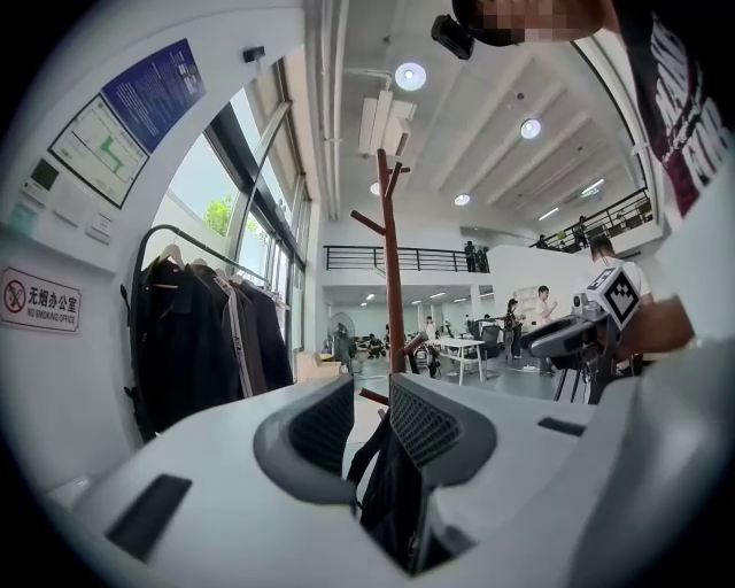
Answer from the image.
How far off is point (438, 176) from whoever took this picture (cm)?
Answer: 490.2 cm
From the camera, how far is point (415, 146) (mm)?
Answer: 3766 mm
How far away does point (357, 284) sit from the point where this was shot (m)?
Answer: 5.052 m
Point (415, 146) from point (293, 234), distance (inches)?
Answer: 156.3 in
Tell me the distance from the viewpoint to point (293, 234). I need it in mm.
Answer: 2967 mm
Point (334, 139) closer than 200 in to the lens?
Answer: yes
